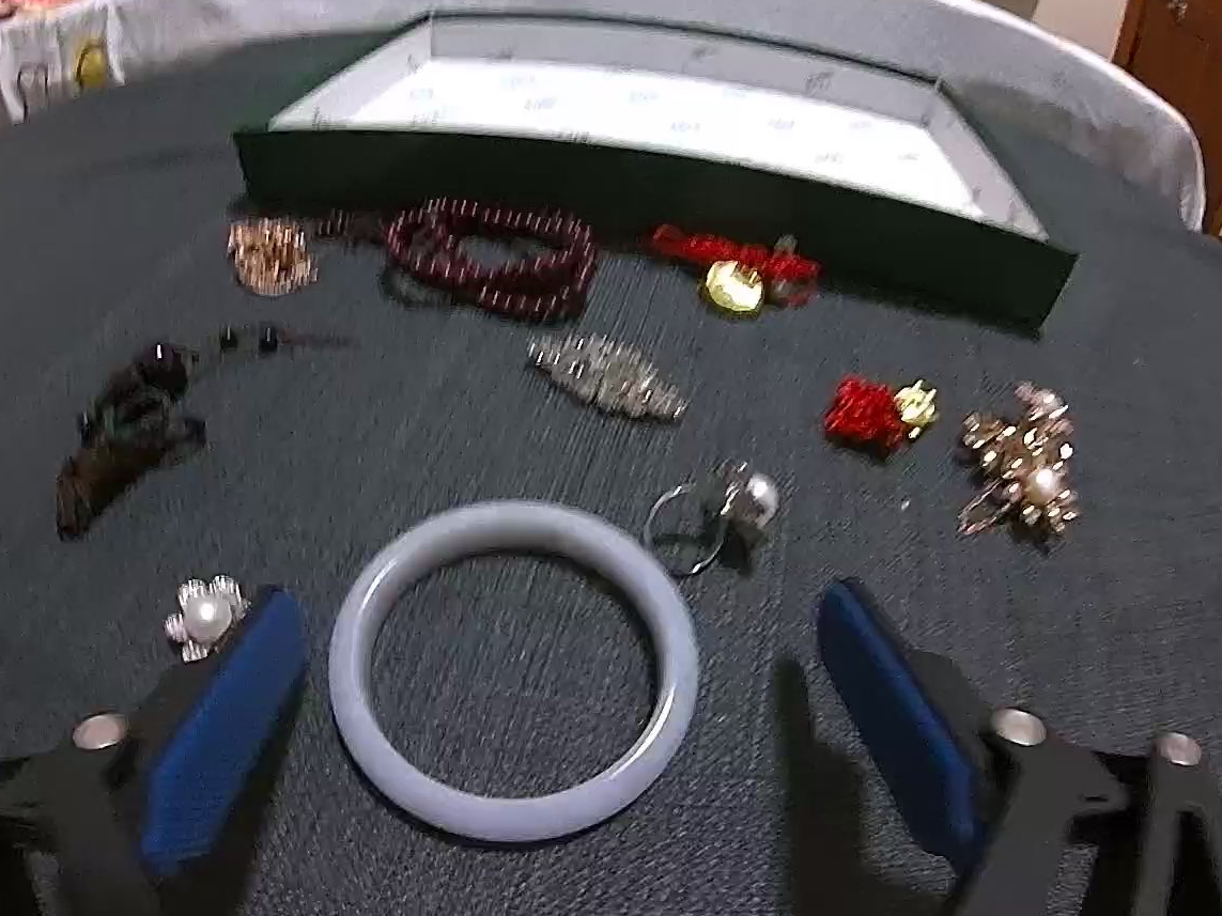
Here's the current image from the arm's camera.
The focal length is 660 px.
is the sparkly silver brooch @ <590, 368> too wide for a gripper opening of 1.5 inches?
No
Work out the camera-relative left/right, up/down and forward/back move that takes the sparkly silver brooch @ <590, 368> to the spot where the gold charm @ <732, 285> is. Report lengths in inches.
Right: 1.8 inches, up: 1.1 inches, forward: 1.1 inches
